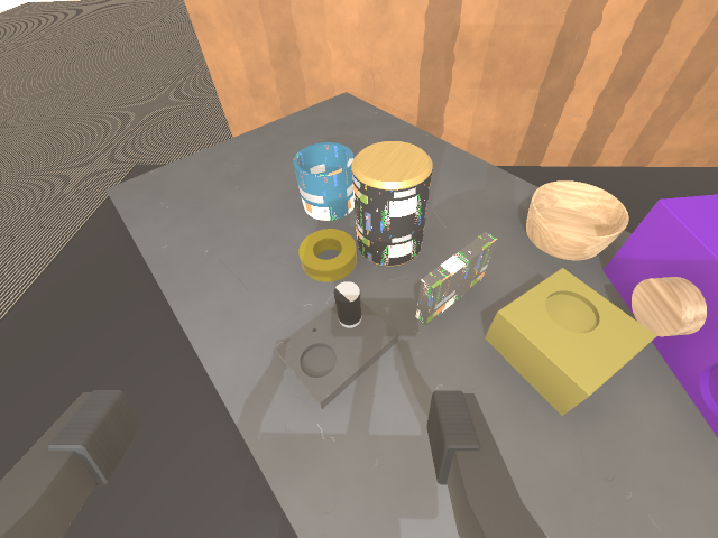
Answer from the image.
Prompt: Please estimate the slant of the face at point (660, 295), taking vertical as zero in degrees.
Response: 0

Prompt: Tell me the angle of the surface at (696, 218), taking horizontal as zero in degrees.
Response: 0

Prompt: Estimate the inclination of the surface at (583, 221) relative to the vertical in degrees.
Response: 89

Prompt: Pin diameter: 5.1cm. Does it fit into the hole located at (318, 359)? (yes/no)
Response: No.

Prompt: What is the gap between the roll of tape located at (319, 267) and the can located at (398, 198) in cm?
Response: 0.4

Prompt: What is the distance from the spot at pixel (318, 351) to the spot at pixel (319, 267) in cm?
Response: 8.9

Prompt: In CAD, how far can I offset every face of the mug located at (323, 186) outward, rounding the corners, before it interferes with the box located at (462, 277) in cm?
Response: 15.0

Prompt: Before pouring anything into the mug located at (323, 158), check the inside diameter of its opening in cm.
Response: 6.1

